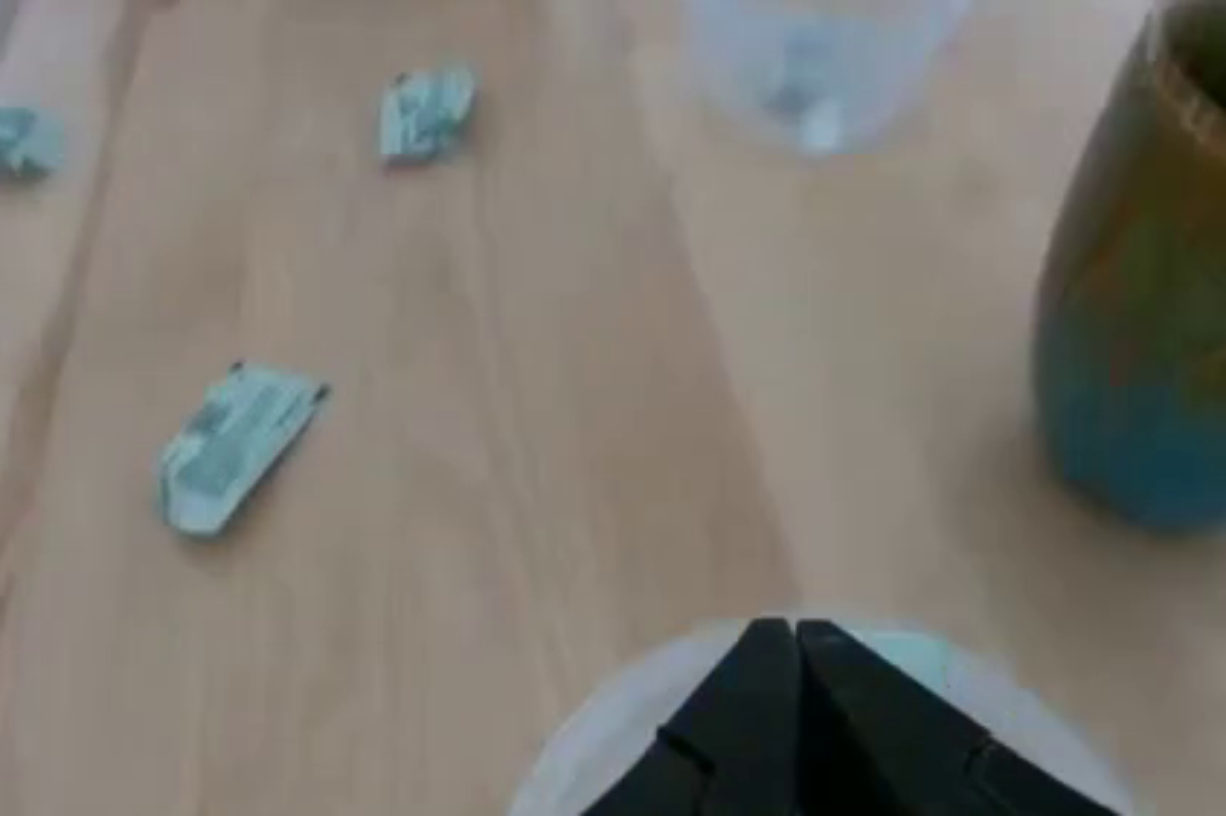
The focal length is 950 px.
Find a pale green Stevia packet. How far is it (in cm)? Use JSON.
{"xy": [431, 97], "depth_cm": 34.4}
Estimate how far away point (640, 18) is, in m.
0.400
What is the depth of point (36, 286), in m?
0.281
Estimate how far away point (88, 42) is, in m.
0.362
